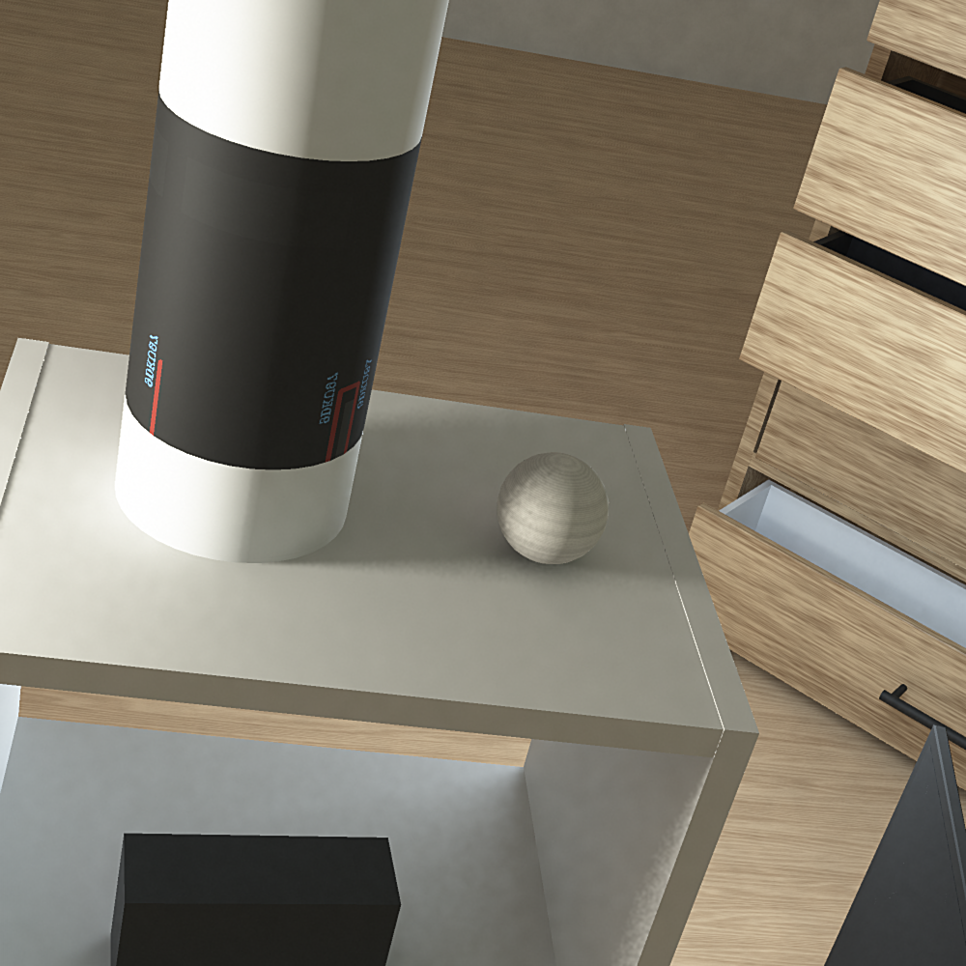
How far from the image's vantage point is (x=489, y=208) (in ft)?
8.838

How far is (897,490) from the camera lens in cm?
165.4

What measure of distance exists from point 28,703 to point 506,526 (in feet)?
3.084

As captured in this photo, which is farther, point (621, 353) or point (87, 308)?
point (621, 353)

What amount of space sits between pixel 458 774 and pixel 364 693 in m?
0.301

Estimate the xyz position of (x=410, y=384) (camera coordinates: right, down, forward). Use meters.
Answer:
(-0.095, -0.127, 2.101)

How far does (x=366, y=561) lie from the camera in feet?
1.970

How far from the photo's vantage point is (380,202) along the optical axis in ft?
1.733

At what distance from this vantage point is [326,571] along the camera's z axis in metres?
0.590

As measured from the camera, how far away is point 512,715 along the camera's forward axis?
0.547m

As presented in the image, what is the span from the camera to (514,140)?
3.014 m

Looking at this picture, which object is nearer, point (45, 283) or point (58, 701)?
point (58, 701)

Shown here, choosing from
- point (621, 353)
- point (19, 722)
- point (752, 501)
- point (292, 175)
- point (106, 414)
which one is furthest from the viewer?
point (621, 353)

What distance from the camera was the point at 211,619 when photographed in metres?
0.551

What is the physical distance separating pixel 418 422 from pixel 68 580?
7.65 inches

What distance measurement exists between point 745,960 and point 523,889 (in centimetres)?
65.4

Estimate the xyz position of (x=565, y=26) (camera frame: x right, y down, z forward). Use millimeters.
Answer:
(179, -992, 3517)

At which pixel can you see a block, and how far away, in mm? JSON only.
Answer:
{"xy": [254, 900], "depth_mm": 646}
